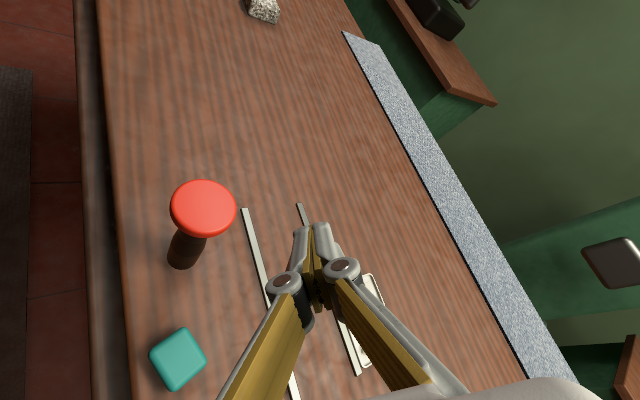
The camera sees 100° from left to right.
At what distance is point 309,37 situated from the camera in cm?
98.4

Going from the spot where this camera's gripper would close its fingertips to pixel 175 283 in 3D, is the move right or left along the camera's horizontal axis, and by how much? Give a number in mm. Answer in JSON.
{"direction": "left", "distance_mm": 210}

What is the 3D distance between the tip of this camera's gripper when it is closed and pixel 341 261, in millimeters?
48

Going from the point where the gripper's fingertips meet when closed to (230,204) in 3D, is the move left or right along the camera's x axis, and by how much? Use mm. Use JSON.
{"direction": "left", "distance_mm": 100}

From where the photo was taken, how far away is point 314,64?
0.910 m

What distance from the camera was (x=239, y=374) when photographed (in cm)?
8.1

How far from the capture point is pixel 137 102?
505mm

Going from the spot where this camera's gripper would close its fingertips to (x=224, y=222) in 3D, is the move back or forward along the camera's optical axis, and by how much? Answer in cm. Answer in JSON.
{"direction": "forward", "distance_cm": 12.5}

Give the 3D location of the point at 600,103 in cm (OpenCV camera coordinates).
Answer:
(208.3, -71.7, 200.9)

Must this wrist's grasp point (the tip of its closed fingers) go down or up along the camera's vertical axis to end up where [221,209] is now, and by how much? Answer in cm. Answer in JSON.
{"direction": "up", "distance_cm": 2.1}

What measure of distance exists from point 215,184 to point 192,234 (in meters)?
0.063

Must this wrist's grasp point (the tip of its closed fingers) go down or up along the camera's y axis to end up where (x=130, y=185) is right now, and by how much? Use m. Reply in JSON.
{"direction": "up", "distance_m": 0.055}

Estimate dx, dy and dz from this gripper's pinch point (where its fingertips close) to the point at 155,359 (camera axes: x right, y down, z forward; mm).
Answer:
(-195, 160, 155)

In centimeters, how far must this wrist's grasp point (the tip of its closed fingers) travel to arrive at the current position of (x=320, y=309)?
4.4

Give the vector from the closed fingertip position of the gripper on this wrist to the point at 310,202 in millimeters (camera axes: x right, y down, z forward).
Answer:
(-19, -26, 440)

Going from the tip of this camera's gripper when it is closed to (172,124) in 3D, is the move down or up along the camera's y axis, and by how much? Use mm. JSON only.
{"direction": "up", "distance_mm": 177}

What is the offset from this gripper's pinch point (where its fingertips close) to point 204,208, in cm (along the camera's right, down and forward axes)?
(-12.1, -2.3, 12.1)

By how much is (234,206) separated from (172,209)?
63 millimetres

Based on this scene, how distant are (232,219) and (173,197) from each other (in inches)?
2.49

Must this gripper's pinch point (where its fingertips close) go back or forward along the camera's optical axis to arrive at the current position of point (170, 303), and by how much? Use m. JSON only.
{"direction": "forward", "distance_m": 0.214}
